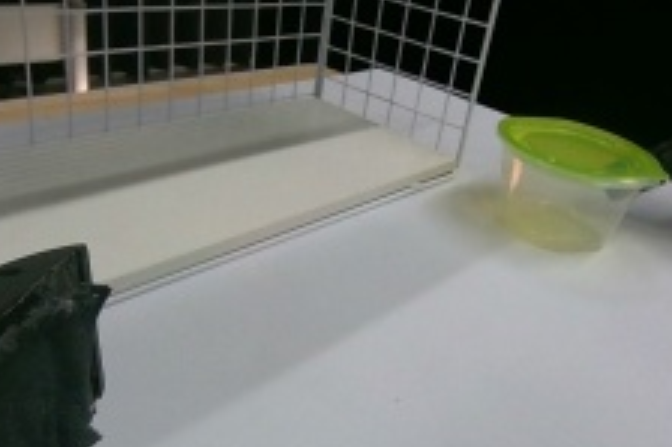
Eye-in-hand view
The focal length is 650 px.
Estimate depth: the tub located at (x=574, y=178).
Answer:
Roughly 15.2 in.
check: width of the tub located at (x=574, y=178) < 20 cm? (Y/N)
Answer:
Y
